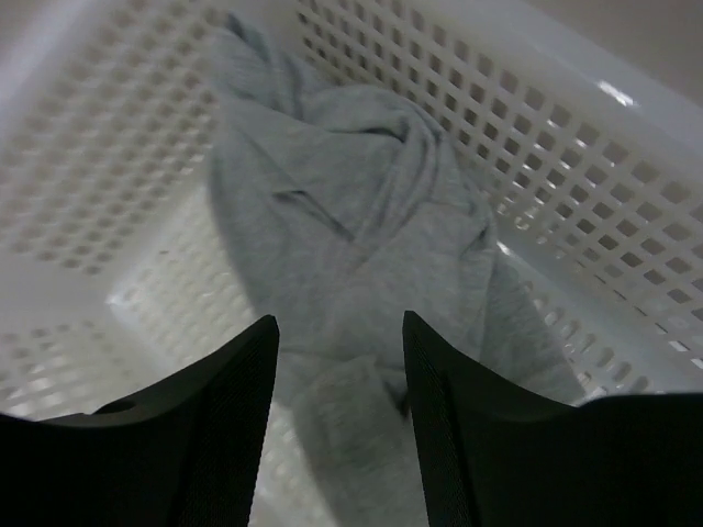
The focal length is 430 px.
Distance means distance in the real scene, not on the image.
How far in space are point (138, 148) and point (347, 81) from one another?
120 millimetres

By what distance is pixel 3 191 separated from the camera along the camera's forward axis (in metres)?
0.197

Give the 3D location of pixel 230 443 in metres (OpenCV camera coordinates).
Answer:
(-0.026, 0.037, 0.091)

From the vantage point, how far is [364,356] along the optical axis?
8.79 inches

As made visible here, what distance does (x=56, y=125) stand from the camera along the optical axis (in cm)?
19.7

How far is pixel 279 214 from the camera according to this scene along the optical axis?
0.805 ft

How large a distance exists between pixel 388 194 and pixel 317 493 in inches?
6.50

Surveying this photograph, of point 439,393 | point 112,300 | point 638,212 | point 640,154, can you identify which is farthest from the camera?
point 112,300

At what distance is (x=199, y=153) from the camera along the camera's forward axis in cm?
25.9

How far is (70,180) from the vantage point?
0.215m

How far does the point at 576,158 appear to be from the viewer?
158mm

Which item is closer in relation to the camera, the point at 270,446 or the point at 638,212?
the point at 638,212

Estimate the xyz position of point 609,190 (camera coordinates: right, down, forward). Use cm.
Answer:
(9.0, -2.7, 15.1)

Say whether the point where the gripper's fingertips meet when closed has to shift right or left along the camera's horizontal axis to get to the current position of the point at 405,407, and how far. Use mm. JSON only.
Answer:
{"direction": "right", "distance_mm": 31}

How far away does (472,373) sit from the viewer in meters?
0.091

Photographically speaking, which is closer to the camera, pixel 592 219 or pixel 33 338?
pixel 592 219

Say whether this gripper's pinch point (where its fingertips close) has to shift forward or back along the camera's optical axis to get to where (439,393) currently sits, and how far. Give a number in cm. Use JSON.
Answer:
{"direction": "back", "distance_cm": 6.6}

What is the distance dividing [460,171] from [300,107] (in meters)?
0.099

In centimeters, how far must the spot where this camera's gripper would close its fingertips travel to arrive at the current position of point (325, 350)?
8.6

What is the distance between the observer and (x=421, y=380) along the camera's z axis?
0.344 feet

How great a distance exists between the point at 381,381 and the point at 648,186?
0.466ft

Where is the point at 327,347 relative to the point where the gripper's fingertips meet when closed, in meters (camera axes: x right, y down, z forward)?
(-0.009, 0.023, 0.081)

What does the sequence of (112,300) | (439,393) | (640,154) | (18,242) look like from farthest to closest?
1. (112,300)
2. (18,242)
3. (640,154)
4. (439,393)

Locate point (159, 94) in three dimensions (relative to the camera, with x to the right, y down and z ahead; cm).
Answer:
(-9.9, -8.8, 21.9)

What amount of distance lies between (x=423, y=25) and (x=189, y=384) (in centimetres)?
15.6

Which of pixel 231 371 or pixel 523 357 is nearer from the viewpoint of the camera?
pixel 231 371

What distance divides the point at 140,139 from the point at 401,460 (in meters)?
0.215
